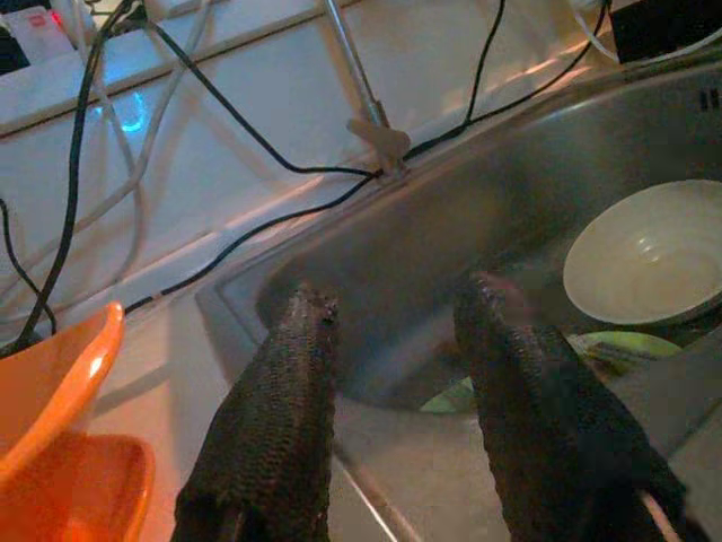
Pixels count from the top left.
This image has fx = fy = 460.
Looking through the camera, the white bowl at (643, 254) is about 46 cm away.
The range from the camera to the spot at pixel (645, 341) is 39 cm.
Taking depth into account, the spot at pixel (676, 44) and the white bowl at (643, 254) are 25 cm apart.
